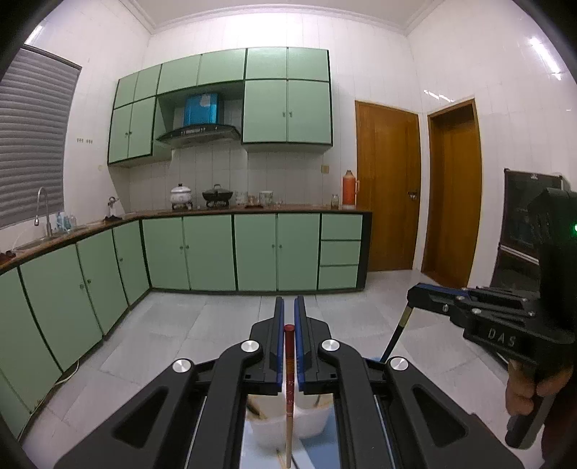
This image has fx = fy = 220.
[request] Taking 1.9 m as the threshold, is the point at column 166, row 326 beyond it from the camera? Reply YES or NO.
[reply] NO
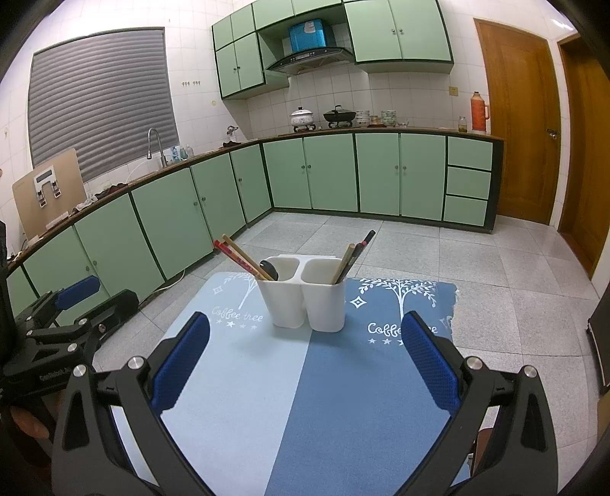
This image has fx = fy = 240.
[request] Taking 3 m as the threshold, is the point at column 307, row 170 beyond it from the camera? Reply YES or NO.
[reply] NO
